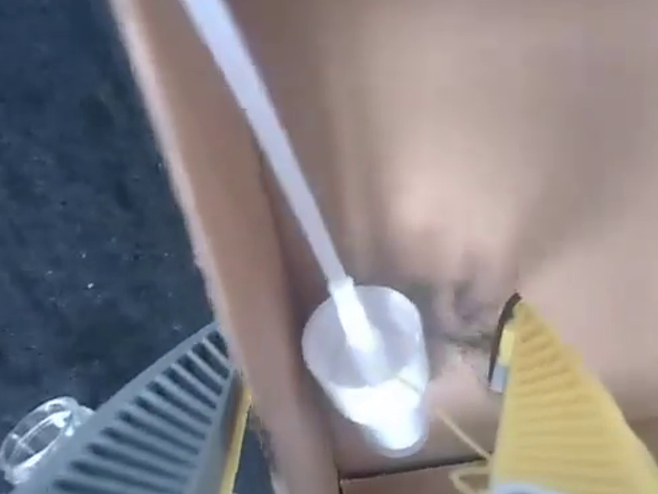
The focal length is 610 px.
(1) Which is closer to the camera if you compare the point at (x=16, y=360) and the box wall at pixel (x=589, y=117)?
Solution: box wall at pixel (x=589, y=117)
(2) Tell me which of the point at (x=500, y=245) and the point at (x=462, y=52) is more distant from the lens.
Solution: point at (x=500, y=245)
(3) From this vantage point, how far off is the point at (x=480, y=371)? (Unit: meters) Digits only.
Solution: 0.152
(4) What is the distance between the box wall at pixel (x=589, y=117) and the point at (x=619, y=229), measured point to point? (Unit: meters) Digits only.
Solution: 0.028
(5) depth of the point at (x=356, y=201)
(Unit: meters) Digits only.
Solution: 0.126
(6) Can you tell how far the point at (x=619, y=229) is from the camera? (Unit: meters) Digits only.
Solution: 0.133
